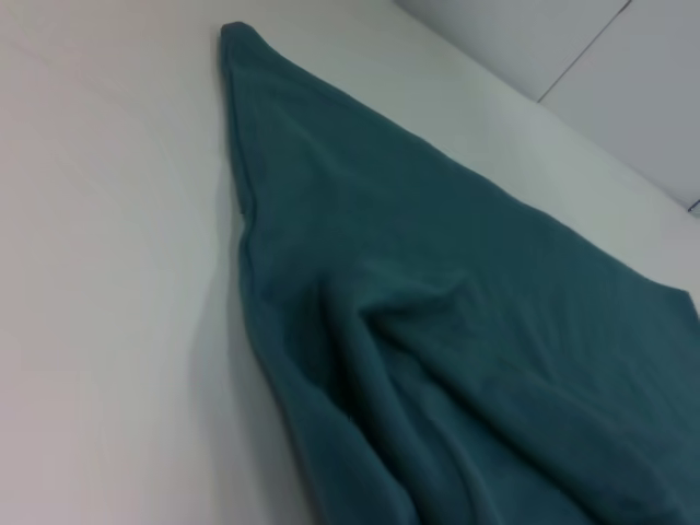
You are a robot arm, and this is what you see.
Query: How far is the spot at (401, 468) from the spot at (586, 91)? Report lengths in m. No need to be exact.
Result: 0.85m
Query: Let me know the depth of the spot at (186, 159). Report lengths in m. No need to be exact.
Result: 0.31m
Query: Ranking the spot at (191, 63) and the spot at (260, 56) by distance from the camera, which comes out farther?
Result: The spot at (260, 56)
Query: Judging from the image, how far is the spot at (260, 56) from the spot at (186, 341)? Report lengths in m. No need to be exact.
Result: 0.27m
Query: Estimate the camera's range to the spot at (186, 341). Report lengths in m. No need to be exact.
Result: 0.23m
